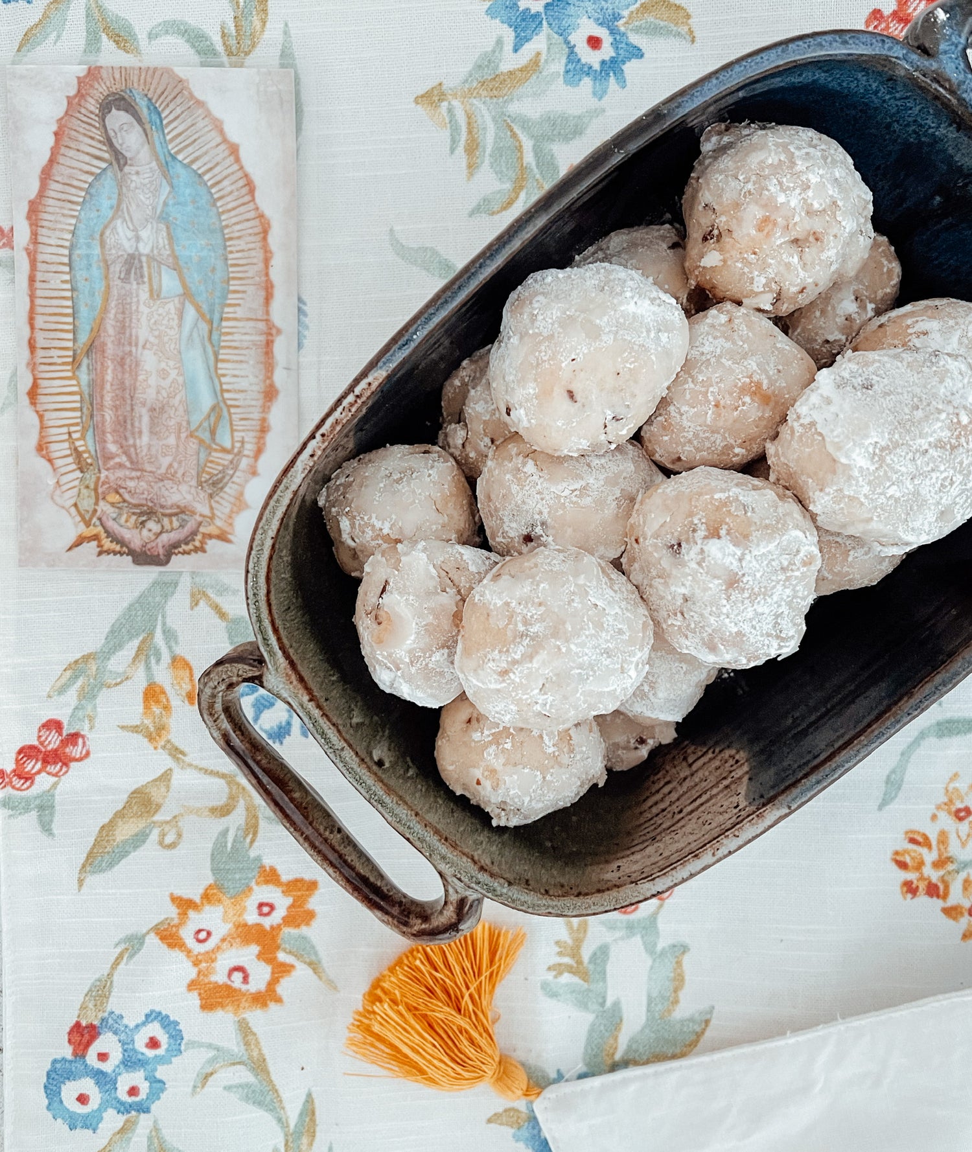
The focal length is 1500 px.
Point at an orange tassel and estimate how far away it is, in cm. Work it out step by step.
Location: (442, 1016)
Edges: (389, 1071), (521, 928)
Size in the image = √((521 - 389)² + (1071 - 928)²) = 195 px
True size ≈ 4.4 cm
Distance from the camera = focal length × true size / size in the image = 1500 × 4.4 / 195 = 33.8 cm
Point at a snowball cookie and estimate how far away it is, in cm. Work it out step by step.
Location: (722, 565)
Edges: (656, 485), (791, 651)
Size in the image = √((791 - 656)² + (651 - 485)²) = 214 px
True size ≈ 3.7 cm
Distance from the camera = focal length × true size / size in the image = 1500 × 3.7 / 214 = 25.9 cm
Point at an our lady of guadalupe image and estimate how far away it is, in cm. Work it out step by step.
Location: (149, 321)
Edges: (142, 72), (159, 562)
Size in the image = √((159 - 142)² + (562 - 72)²) = 490 px
True size ≈ 11.0 cm
Distance from the camera = focal length × true size / size in the image = 1500 × 11.0 / 490 = 33.7 cm
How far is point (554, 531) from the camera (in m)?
0.267
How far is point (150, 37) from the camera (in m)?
0.333
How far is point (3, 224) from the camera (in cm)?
33.6
